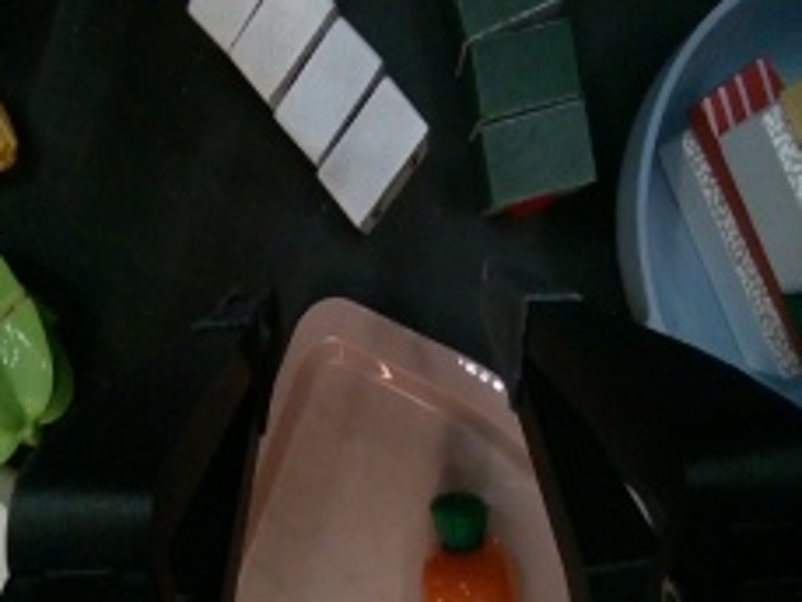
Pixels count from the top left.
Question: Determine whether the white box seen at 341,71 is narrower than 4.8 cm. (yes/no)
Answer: Yes.

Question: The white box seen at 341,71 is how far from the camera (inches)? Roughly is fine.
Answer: 8 in.

